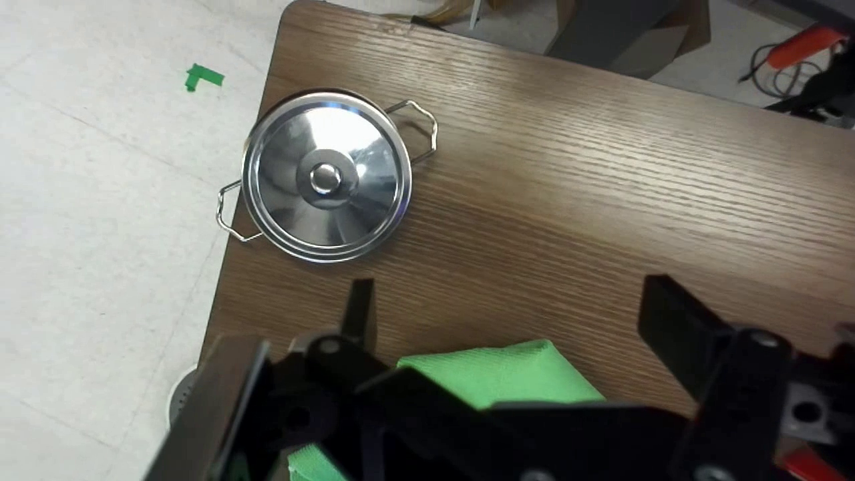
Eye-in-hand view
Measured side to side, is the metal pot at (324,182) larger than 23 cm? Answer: no
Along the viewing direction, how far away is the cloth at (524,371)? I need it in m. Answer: about 0.309 m
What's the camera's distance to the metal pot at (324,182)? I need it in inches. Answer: about 12.1 in
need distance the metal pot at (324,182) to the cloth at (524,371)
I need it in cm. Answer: about 17.3 cm
